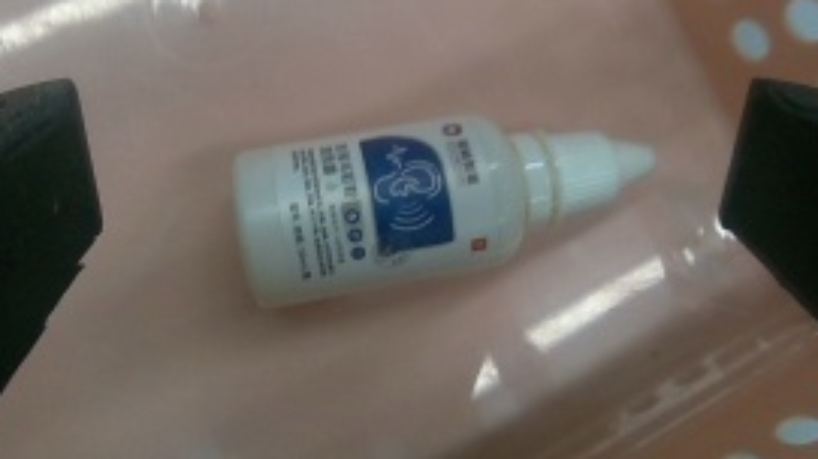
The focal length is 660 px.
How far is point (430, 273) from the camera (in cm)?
12.4
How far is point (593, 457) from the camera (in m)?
0.146
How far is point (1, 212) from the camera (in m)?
0.064
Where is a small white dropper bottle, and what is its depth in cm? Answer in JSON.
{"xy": [402, 200], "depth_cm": 11.7}
